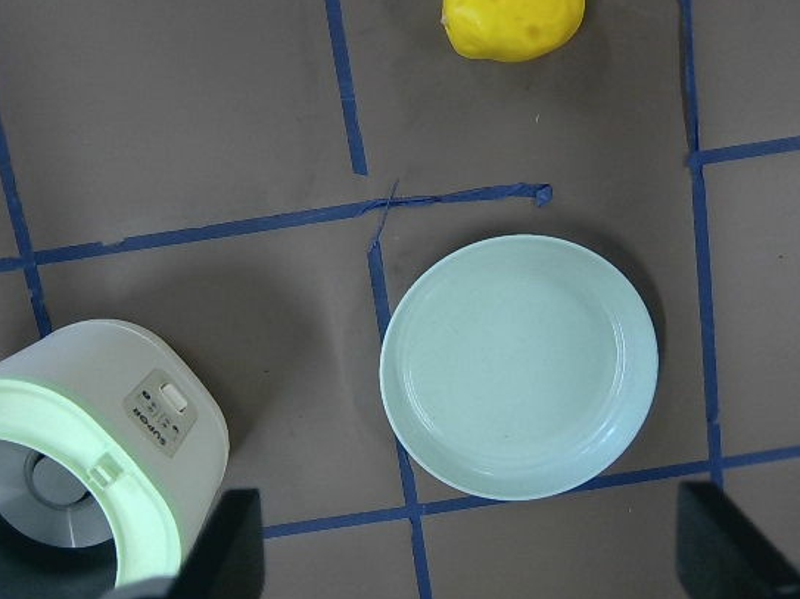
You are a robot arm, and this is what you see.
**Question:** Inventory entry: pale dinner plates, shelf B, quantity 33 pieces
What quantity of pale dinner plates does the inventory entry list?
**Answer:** 33 pieces

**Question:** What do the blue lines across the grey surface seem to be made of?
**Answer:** They seem to be made of strips of adhesive tape.

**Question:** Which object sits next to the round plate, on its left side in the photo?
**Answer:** A white kitchen appliance with a pale green rim is to the left of the plate.

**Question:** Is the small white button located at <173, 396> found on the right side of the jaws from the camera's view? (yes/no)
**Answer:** No.

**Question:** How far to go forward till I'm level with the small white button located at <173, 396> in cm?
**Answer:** 26.0 centimetres.

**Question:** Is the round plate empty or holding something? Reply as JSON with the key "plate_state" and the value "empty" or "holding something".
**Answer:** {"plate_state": "empty"}

